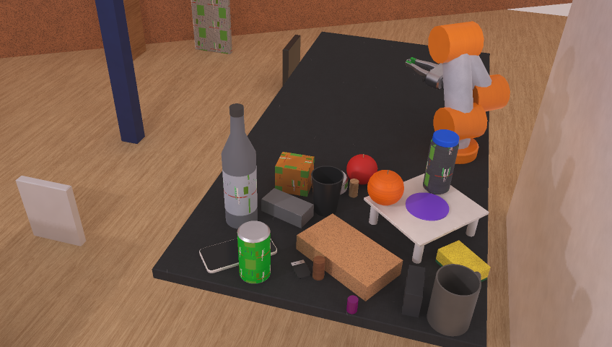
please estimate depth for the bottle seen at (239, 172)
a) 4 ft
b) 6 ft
a
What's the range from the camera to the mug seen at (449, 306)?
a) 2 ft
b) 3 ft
b
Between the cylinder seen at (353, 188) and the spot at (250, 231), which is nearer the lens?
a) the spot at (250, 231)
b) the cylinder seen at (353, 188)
a
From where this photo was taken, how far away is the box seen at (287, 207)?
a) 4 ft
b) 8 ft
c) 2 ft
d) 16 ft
a
